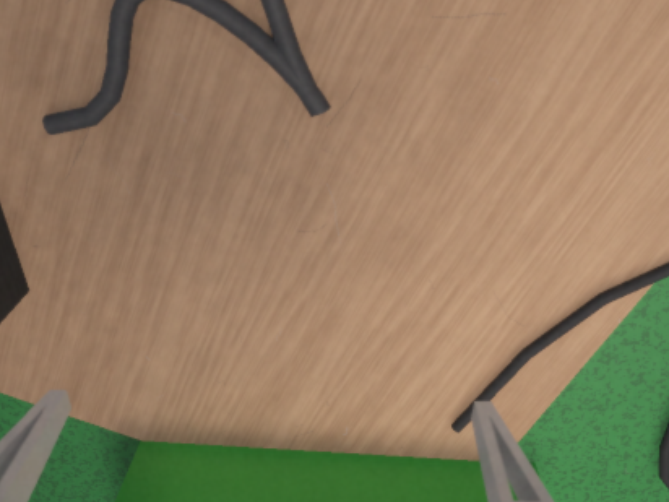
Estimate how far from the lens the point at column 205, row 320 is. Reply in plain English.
The depth is 0.205 meters.

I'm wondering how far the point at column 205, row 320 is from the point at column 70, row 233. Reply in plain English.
Roughly 0.051 meters.

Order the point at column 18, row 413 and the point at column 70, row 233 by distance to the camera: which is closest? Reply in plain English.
That would be the point at column 70, row 233.

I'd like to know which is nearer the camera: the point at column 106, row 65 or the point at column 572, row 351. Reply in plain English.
The point at column 106, row 65 is closest.

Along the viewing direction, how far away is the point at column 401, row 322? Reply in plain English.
Approximately 0.202 meters.

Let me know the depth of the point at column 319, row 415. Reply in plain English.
I'd estimate 0.223 meters.

